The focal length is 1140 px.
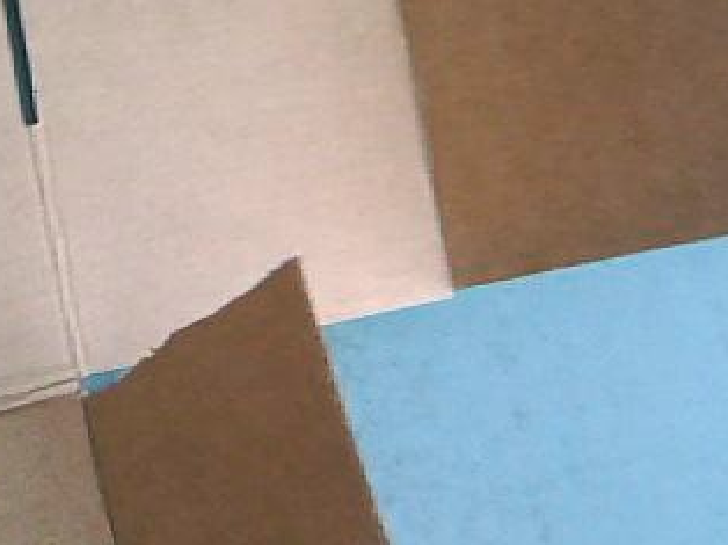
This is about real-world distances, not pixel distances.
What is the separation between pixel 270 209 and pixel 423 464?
0.261 ft

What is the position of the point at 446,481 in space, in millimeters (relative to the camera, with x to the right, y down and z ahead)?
(22, 56, 312)

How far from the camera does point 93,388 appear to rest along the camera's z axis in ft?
0.903

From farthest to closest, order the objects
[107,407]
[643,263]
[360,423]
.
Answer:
1. [643,263]
2. [360,423]
3. [107,407]

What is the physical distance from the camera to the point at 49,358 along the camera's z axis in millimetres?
266

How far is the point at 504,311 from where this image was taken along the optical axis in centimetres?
32.6

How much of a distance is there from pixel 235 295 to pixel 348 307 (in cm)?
3.3

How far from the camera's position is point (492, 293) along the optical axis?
324 millimetres

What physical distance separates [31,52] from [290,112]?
6.8cm

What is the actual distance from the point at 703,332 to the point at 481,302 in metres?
0.082

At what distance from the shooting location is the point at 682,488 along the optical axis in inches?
13.75

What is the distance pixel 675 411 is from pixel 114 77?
193mm

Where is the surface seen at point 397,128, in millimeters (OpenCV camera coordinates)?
(9, -40, 316)

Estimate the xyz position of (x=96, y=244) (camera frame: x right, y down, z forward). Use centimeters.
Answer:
(-6.4, -0.7, 27.4)

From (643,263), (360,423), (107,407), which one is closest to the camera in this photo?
(107,407)

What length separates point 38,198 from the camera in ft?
0.880

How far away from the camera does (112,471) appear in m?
0.265

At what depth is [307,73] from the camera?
11.98 inches

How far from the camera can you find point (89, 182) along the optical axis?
0.274 metres

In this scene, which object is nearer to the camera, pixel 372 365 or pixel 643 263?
pixel 372 365

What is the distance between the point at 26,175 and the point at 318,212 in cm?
7.6

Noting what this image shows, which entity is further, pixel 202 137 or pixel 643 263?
pixel 643 263
